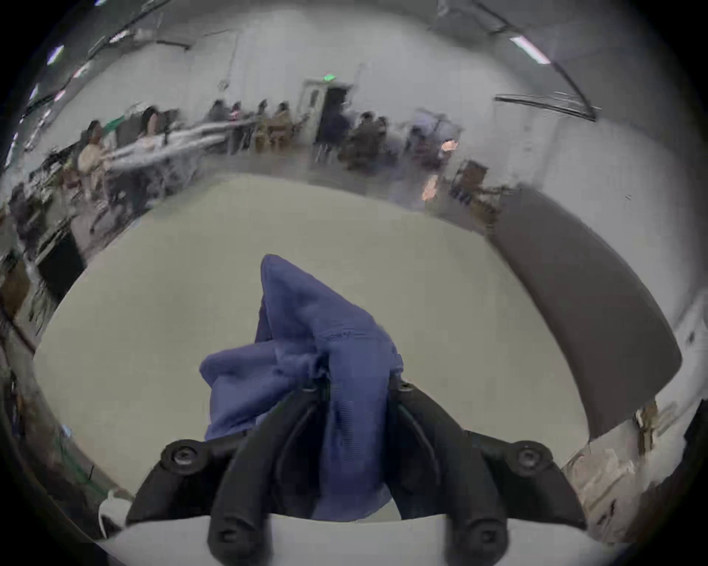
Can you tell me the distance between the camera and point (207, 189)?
98.4cm

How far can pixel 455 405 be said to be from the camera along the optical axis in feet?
1.393

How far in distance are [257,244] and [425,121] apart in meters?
7.036

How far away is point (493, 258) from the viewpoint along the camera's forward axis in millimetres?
1184

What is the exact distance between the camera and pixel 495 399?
0.452 meters

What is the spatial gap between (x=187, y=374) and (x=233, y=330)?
15.4 centimetres

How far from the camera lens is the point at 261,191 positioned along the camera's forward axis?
3.569 ft

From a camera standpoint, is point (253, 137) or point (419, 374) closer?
point (419, 374)

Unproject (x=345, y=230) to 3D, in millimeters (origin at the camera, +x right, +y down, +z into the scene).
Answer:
(-41, -243, 938)

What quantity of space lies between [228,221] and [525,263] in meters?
1.515

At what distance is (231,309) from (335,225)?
2.056 ft

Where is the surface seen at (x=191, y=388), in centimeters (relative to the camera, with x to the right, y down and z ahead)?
(-32.6, 21.1, 30.4)

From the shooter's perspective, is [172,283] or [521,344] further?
[521,344]

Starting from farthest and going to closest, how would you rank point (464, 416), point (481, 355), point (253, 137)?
point (253, 137), point (481, 355), point (464, 416)

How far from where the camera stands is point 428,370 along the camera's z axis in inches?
19.31

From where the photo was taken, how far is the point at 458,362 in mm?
530

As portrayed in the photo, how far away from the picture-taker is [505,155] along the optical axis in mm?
5421
